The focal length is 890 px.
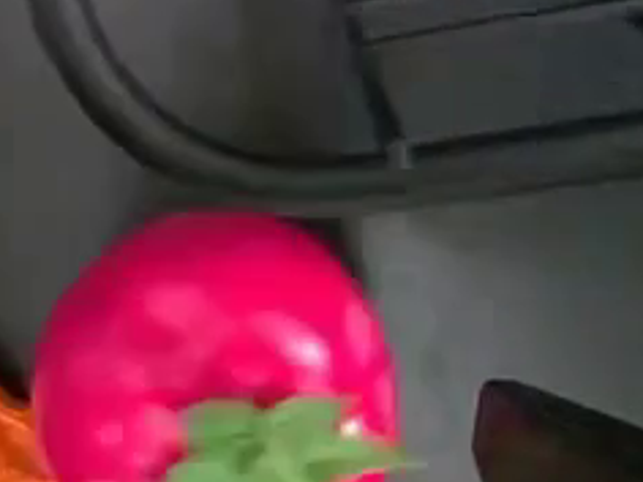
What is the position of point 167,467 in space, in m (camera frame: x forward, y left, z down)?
(0.148, 0.026, 0.039)

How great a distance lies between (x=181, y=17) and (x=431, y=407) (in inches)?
4.08

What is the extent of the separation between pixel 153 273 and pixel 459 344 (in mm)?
82

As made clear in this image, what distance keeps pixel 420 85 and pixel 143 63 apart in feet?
0.20

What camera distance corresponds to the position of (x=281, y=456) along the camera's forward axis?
0.15m

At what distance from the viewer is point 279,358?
15.0 centimetres

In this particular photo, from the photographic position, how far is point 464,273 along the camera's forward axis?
0.670ft

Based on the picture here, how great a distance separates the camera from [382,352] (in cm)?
16.7

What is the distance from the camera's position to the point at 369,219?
0.20 meters

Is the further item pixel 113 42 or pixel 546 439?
pixel 113 42

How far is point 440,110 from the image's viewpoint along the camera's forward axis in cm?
19.7

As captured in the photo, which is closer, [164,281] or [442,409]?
[164,281]

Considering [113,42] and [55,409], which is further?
[113,42]

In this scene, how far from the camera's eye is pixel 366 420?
15.8 cm

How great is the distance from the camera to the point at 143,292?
0.15m

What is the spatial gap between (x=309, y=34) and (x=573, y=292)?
79 mm

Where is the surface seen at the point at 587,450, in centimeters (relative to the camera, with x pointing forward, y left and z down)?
(9.4, -2.5, 2.1)

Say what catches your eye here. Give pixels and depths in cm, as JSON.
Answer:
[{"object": "green leaf cap", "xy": [265, 469], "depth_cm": 14.6}]
